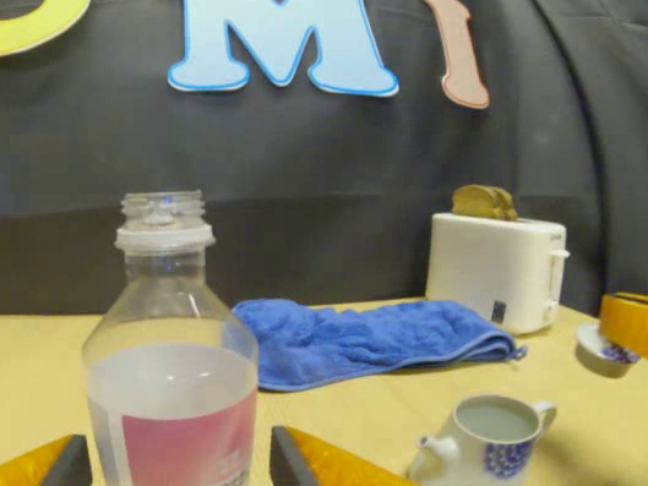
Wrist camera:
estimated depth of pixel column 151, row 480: 9.0 centimetres
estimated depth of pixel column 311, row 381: 33.9 centimetres
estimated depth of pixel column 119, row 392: 8.7 centimetres
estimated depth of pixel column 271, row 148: 50.2 centimetres
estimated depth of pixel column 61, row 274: 42.3 centimetres
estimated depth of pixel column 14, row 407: 22.2 centimetres
